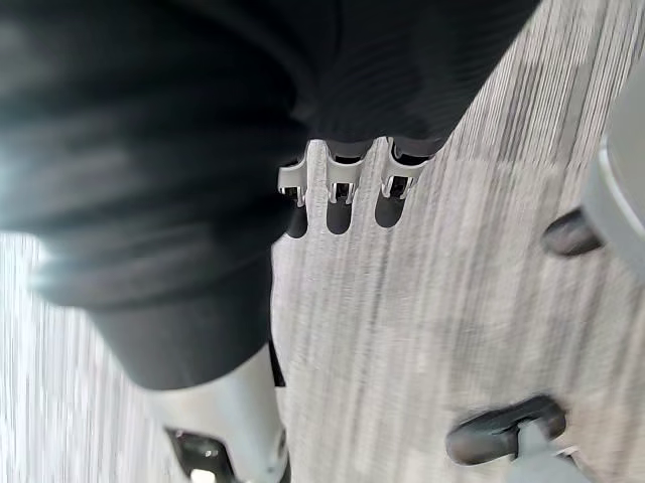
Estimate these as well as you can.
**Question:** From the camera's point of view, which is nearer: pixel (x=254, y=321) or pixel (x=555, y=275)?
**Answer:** Looks like pixel (x=254, y=321).

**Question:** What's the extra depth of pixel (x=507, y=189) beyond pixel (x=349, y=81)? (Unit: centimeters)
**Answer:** Pixel (x=507, y=189) is 44.2cm farther back.

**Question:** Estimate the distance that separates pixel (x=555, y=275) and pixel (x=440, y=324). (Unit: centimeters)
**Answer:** 19.8cm or so.

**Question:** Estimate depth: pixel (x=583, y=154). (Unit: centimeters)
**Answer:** It's roughly 46.7cm from the lens.

